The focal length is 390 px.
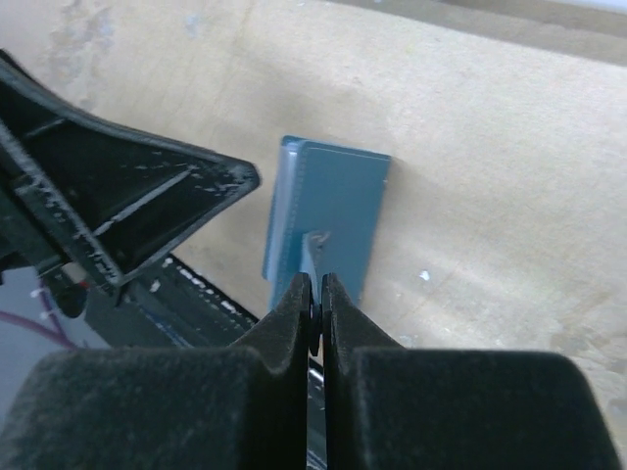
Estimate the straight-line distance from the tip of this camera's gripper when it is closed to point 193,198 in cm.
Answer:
7.1

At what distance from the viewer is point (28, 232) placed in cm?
14.6

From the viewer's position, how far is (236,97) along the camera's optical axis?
27.9cm

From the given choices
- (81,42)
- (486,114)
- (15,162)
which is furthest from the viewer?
(81,42)

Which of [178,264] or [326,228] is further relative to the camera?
[178,264]

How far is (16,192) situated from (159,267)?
0.206 meters

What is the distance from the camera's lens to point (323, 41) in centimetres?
24.1

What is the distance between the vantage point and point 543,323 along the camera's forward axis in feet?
0.662

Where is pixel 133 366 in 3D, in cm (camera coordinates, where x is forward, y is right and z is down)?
(3.3, -1.6, 1.1)

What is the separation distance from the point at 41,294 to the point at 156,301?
19.3 centimetres

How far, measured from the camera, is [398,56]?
0.220 m

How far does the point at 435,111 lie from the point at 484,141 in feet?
0.104

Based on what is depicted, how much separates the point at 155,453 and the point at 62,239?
138 mm

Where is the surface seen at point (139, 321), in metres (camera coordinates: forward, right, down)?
(0.360, -0.170, 0.077)

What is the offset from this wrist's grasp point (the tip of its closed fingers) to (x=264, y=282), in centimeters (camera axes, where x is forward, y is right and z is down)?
(14.0, -4.1, 1.6)

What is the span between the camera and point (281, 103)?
0.262 metres

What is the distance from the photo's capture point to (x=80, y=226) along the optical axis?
14.1 centimetres

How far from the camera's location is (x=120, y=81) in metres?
0.339

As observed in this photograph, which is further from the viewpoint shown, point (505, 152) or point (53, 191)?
point (505, 152)

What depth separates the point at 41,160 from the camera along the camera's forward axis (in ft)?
0.449

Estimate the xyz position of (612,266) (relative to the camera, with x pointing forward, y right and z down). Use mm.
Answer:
(184, 141, 13)

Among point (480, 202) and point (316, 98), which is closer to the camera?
point (480, 202)

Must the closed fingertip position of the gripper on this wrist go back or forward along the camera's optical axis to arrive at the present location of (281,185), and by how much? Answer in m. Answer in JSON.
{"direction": "forward", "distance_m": 0.024}

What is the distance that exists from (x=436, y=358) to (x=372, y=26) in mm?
235

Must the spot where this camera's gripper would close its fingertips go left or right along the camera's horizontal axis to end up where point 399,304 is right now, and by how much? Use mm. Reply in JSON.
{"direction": "right", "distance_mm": 50}

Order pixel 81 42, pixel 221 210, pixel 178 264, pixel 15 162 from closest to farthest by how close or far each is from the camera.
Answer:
pixel 15 162
pixel 221 210
pixel 178 264
pixel 81 42
